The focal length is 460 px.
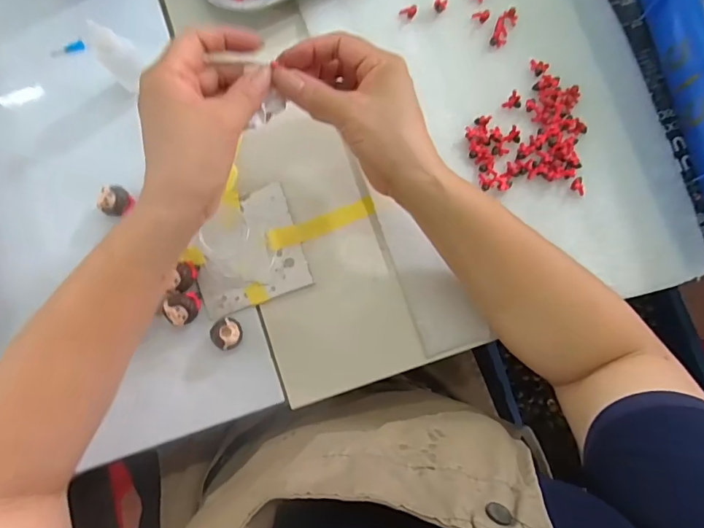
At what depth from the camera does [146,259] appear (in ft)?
0.869

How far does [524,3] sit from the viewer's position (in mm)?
414

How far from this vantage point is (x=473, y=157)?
0.391 meters

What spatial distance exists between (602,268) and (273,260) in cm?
26.9

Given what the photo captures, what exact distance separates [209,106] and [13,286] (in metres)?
0.251

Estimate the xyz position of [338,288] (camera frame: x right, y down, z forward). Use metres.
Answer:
(-0.012, 0.020, 0.377)

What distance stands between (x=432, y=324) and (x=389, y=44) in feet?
0.810

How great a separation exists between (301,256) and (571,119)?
0.833 ft

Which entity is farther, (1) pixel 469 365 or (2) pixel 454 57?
(1) pixel 469 365

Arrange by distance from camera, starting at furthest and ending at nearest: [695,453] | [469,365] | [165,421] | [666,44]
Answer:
1. [469,365]
2. [666,44]
3. [165,421]
4. [695,453]

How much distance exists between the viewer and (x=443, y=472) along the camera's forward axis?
24.7cm

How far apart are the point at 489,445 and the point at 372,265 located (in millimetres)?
164

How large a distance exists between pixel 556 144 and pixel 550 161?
0.016 meters

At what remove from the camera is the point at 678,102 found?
395 millimetres

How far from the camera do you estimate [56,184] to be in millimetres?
403

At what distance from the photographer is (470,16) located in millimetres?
414

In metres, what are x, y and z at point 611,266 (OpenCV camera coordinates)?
(0.211, 0.002, 0.375)

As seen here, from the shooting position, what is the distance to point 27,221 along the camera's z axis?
39.5cm

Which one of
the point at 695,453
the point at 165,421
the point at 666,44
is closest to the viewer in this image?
the point at 695,453

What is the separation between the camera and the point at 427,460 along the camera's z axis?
10.16 inches

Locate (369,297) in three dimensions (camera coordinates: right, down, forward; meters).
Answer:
(0.014, 0.028, 0.377)

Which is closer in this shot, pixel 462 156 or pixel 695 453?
pixel 695 453

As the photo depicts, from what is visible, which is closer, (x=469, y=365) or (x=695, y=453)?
(x=695, y=453)
